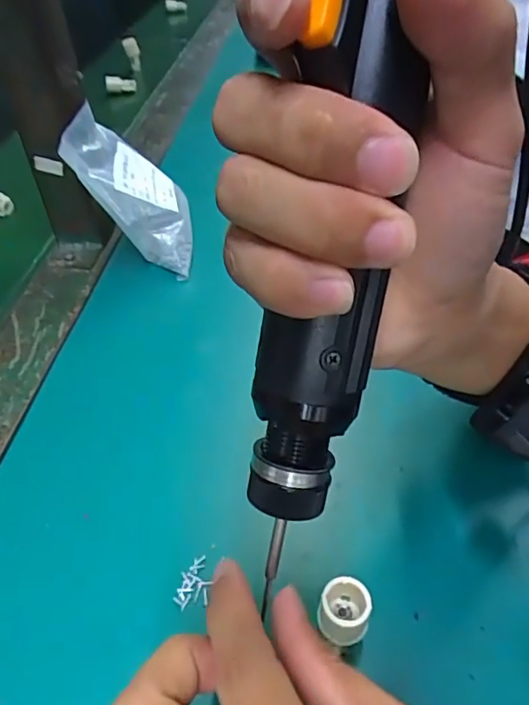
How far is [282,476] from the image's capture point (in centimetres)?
15.8

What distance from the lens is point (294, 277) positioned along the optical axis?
134mm

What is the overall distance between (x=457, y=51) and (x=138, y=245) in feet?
1.091

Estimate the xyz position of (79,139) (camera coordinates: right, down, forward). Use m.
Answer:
(-0.134, -0.154, 0.391)

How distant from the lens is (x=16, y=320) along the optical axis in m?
0.384

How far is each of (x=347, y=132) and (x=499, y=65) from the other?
1.59 inches

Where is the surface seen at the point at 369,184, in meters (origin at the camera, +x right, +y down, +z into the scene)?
(0.025, -0.040, 0.128)

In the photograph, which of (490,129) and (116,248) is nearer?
(490,129)

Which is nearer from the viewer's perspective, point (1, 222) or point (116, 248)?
point (116, 248)

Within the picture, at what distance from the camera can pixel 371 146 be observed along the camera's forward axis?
0.123 meters

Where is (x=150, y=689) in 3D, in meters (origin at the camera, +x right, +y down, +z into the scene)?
(-0.031, 0.091, 0.146)

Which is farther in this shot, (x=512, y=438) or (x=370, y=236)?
(x=512, y=438)

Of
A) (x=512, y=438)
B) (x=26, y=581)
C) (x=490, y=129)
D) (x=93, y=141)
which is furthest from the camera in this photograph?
(x=93, y=141)

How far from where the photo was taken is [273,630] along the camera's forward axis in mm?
171

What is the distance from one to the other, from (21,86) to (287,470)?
1.081 ft

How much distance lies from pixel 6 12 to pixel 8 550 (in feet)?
1.037

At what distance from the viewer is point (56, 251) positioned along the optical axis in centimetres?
44.2

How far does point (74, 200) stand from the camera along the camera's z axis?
422 mm

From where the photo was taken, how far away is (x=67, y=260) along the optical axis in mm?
432

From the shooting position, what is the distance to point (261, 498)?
0.163 meters

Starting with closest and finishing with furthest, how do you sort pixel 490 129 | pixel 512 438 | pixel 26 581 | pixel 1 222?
pixel 490 129 → pixel 512 438 → pixel 26 581 → pixel 1 222

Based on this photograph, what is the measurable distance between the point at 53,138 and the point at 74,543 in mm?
274

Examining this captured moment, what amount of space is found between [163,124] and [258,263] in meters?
0.574
